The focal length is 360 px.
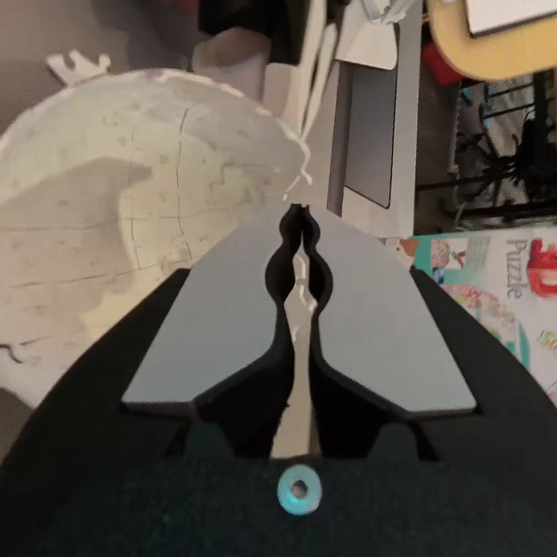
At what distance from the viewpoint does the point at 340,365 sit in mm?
72

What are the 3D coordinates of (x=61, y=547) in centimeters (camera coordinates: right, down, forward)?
(-2.6, 3.2, 5.0)

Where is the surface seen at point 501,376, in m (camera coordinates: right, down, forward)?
(0.042, 0.018, 0.069)

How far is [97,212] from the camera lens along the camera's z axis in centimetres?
15.9

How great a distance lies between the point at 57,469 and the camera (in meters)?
0.060

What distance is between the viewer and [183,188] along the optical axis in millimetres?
169

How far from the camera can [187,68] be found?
225mm

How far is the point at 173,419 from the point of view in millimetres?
66

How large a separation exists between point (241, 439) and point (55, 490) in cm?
3.1

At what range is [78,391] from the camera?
0.231 feet

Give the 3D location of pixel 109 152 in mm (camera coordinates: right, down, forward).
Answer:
(-65, -49, 140)

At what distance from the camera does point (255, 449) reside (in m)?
0.268

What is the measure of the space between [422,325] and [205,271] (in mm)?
54

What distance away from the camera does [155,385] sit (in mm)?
70
